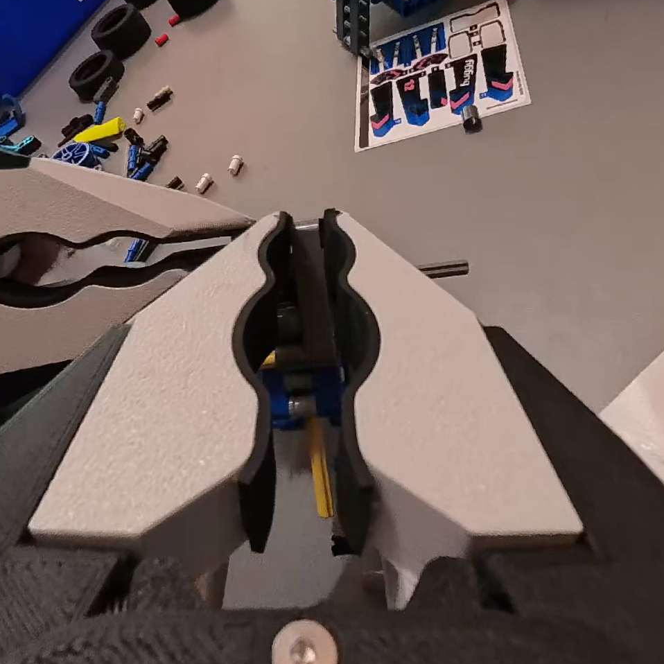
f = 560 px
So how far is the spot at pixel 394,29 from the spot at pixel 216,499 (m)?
0.296 m.
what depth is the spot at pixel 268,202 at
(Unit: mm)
266 mm.
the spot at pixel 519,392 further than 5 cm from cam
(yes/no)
Yes.
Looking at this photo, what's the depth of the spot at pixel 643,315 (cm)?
17.4 cm.
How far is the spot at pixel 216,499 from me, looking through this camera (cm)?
7.0 cm.
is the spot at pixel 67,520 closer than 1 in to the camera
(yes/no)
No.
